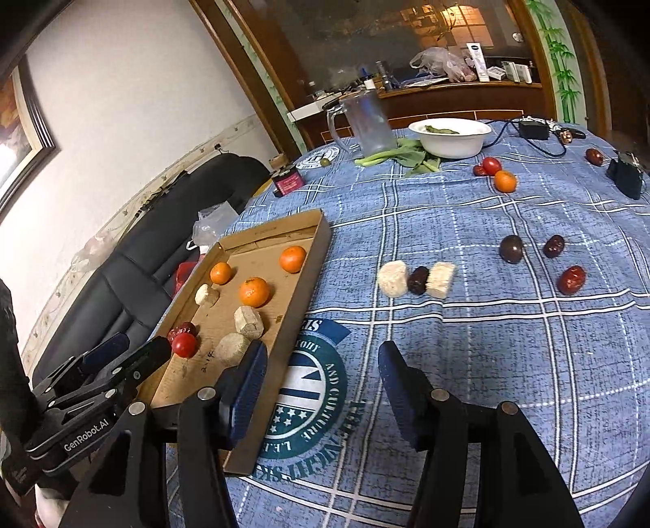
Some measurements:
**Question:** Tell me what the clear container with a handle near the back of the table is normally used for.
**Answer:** Holding and pouring drinks

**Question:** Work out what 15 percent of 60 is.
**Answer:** It is 9.

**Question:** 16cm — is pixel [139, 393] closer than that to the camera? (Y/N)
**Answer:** N

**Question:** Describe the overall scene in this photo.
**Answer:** A table covered with a blue patterned cloth holds a shallow cardboard tray, scattered fruit and pale chunks of food, with a white bowl, leafy greens and a clear pitcher toward the back. Black robotic grippers reach in from the bottom and left. Behind the table are a black padded chair, a pale wall with a framed picture and a wooden cabinet with glass.

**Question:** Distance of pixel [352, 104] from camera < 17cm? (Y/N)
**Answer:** N

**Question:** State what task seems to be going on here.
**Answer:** Robotic grippers seem to be sorting fruit and other food pieces between the table and a shallow tray.

